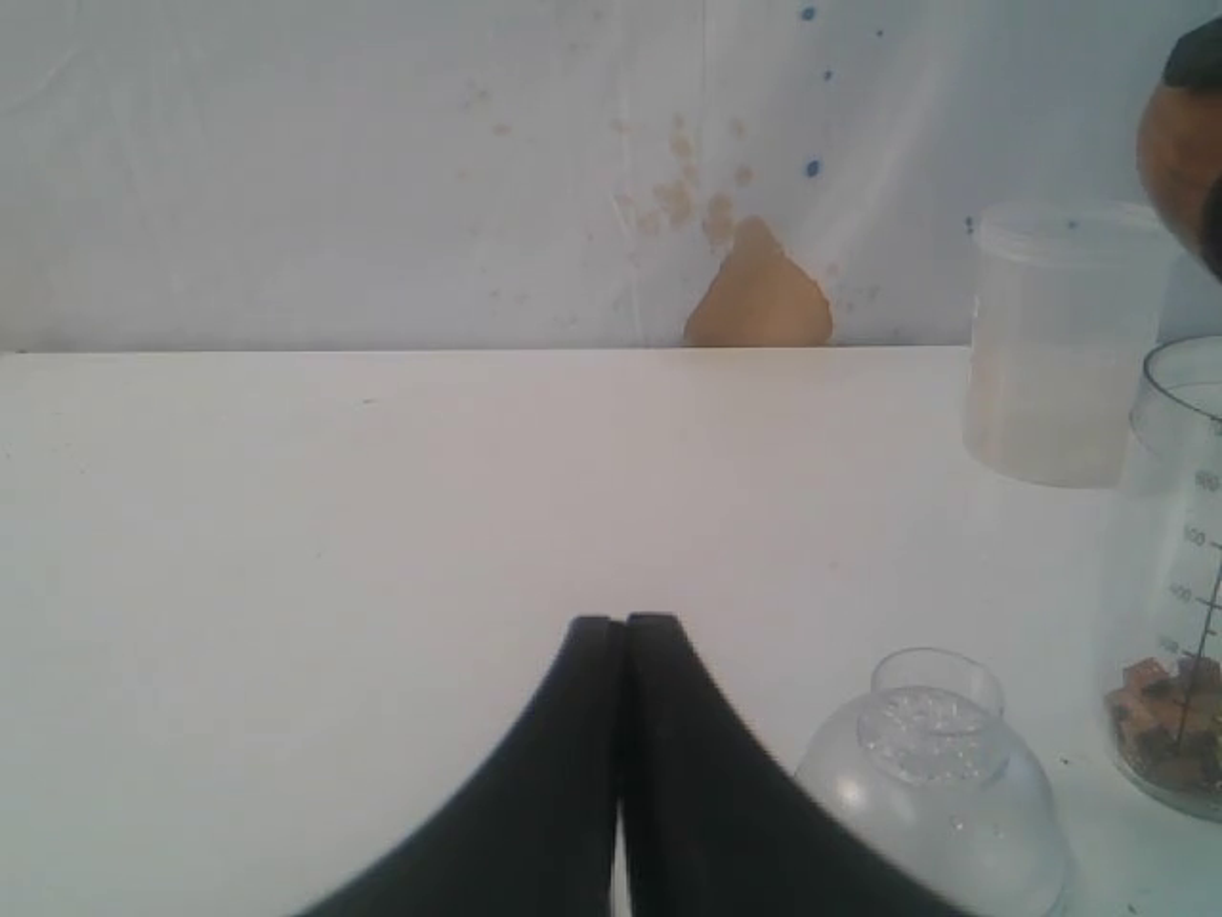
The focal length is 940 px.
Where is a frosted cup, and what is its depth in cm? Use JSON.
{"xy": [1060, 344], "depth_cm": 48.5}
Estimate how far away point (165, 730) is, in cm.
38.3
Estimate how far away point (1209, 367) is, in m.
0.321
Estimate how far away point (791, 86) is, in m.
0.618
